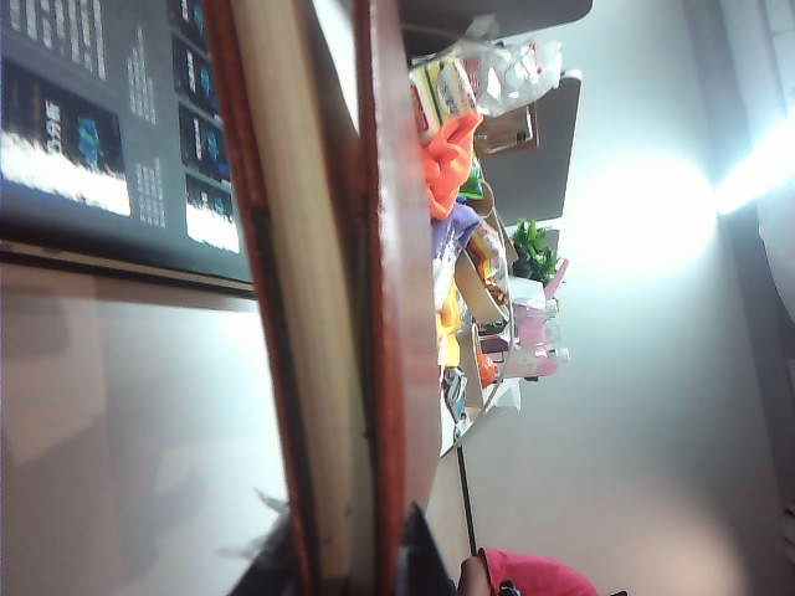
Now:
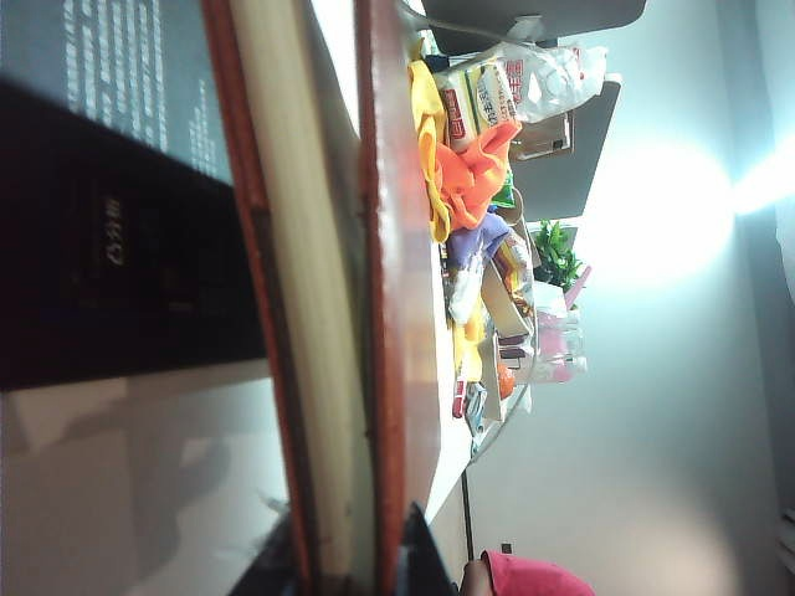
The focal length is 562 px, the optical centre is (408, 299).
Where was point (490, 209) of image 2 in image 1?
[459, 199]
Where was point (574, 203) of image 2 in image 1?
[551, 201]
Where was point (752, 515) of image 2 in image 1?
[754, 512]
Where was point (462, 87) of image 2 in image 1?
[423, 83]
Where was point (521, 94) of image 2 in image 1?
[480, 89]
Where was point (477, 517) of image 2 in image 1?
[480, 528]
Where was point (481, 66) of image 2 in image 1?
[440, 62]
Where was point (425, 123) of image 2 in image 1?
hidden
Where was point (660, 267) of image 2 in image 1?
[646, 269]
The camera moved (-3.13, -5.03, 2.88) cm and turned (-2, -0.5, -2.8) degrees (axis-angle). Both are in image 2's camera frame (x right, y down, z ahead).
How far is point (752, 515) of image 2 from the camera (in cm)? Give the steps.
In image 1: (754, 512)
Lens distortion: small
Corrected for the turn = (754, 512) rotated by (2, 0.5, 2.8) degrees = (746, 507)
Disparity in y = 507 − 515 = -8 px, too small to triangulate
Depth ≈ 442.7 cm
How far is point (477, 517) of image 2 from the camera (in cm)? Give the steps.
In image 1: (480, 528)
Lens distortion: small
Corrected for the turn = (480, 528) rotated by (2, 0.5, 2.8) degrees = (473, 509)
Disparity in y = 509 − 517 = -8 px, too small to triangulate
Depth ≈ 464.0 cm
